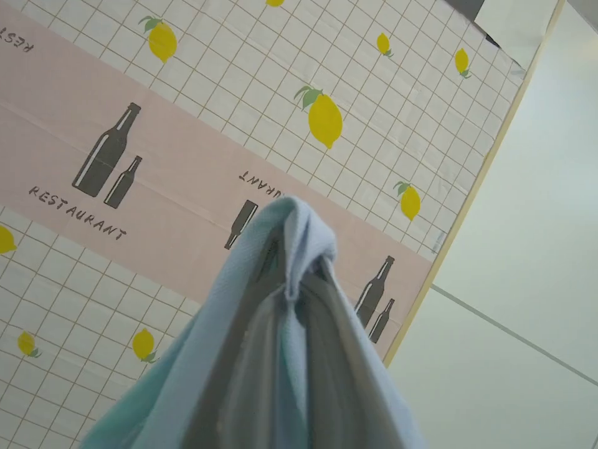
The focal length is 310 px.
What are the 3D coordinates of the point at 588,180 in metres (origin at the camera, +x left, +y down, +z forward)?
(-0.792, -0.120, 0.843)

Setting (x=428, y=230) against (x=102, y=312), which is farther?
(x=428, y=230)

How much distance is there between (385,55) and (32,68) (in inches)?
26.54

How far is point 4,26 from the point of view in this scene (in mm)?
464

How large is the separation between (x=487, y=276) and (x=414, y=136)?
0.394 metres

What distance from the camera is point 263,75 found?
1.897 ft

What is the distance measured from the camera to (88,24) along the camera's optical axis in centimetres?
49.6

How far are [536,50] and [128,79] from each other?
926 mm

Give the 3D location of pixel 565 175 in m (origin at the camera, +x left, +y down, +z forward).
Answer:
(-0.711, -0.131, 0.824)

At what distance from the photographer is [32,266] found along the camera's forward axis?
517mm

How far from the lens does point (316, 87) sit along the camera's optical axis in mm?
605

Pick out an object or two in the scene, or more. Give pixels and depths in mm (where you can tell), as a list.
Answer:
- garment (180, 381)
- lemon-and-bottle patterned cloth (68, 156): 521 mm

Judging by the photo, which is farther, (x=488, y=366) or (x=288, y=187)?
(x=488, y=366)

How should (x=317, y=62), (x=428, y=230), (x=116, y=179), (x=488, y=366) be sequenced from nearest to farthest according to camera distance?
(x=116, y=179), (x=317, y=62), (x=428, y=230), (x=488, y=366)

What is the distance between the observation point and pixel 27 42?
18.76 inches

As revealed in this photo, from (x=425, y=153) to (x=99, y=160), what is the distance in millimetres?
658

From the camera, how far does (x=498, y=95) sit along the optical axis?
711mm

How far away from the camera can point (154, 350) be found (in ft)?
1.885
